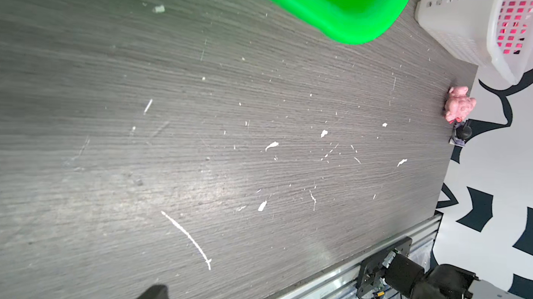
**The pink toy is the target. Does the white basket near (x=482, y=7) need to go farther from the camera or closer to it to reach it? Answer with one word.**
farther

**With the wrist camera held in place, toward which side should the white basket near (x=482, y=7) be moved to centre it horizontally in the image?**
left

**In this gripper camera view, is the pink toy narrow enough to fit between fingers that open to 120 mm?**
yes

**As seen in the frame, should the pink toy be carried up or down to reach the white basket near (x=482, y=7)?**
up

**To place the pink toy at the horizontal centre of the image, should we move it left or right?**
left

